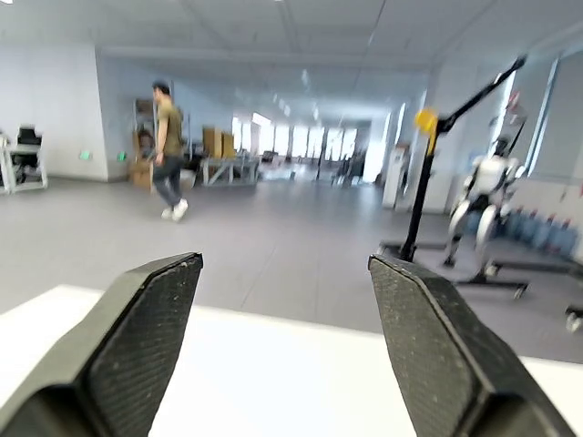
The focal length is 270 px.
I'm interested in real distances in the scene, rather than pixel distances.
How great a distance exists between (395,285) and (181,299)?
0.06m

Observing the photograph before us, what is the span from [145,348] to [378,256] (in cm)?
7.3

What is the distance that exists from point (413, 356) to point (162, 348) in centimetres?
6.5

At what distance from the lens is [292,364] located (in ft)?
1.28

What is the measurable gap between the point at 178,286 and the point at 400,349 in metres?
0.07

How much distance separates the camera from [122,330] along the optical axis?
0.06 m

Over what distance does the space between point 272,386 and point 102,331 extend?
346 millimetres

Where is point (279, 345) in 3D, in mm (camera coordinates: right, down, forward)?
(-19, 165, 427)

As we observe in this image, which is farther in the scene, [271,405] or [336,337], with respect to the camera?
[336,337]

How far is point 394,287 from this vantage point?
0.08 meters

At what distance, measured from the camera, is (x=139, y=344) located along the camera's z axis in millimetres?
63

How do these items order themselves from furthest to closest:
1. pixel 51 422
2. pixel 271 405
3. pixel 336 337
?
pixel 336 337 > pixel 271 405 > pixel 51 422

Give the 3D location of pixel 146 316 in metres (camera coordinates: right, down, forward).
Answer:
(-0.034, 0.018, 0.065)

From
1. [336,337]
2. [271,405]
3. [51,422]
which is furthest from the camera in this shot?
[336,337]

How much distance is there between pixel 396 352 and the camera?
0.08 meters

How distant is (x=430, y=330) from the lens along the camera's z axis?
0.06 meters

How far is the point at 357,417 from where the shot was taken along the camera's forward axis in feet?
1.06

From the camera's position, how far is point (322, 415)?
321mm

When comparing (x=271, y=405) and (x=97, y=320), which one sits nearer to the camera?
(x=97, y=320)

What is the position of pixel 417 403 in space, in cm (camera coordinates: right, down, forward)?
(3.1, 4.0, 6.8)

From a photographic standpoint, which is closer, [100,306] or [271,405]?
[100,306]

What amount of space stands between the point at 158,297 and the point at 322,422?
0.32 m

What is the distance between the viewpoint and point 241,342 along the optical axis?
16.83 inches
